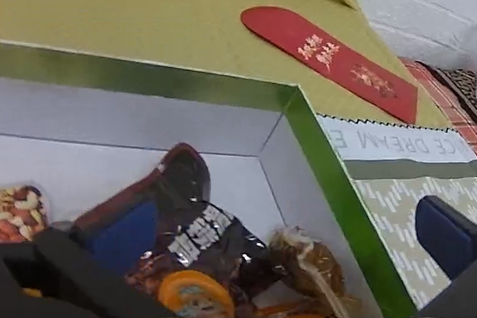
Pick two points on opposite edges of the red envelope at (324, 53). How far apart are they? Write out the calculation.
Real size ≈ 22.8 cm
Opposite edges: (249, 8), (416, 109)
Size in pixels = sqrt((416 - 249)^2 + (109 - 8)^2) = 195 px
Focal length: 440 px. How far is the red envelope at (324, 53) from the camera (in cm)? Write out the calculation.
Depth = focal length * real size / size in pixels = 440 * 22.8 / 195 = 51.4 cm
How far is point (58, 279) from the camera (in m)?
0.075
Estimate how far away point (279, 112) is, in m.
0.292
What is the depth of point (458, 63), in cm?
100.2
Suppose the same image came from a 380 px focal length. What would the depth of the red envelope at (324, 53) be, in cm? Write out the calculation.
Depth = focal length * real size / size in pixels = 380 * 22.8 / 195 = 44.4 cm
